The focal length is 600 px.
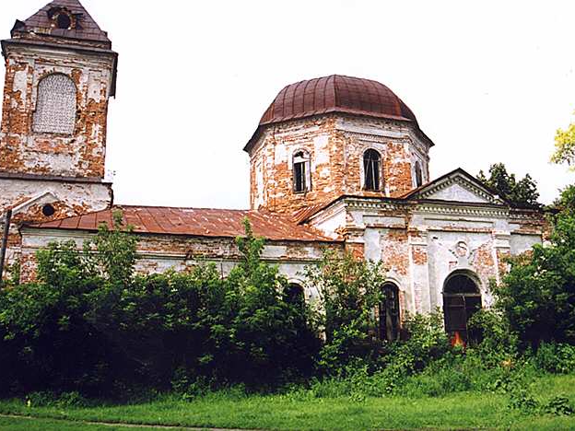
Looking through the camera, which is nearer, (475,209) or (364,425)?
(364,425)

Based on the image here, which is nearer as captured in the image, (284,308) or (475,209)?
(284,308)

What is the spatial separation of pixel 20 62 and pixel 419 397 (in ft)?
54.1

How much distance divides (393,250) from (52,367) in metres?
10.6

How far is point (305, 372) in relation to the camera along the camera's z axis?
622 inches

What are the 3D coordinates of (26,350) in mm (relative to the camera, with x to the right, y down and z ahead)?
(-5806, 3001, 13178)

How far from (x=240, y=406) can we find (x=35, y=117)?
41.2ft

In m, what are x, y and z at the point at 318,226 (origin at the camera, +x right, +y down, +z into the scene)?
(1.07, 0.37, 20.69)

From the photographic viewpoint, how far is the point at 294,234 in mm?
19459

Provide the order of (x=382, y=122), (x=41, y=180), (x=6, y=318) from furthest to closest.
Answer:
(x=382, y=122)
(x=41, y=180)
(x=6, y=318)

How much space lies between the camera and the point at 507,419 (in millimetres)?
10695

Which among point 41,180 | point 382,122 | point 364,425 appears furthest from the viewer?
point 382,122

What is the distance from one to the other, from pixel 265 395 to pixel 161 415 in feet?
11.3

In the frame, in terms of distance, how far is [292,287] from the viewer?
18.4 metres

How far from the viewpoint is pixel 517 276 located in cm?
1693

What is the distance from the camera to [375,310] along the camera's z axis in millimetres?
18450

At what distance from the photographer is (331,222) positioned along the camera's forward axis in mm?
19884

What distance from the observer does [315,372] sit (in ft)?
51.8

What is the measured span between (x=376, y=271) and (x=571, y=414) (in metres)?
7.00

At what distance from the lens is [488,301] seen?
64.3 ft

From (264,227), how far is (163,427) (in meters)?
10.1

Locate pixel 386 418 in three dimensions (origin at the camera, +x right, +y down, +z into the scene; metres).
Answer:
(1.81, 3.71, 10.94)

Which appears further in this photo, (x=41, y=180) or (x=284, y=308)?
(x=41, y=180)
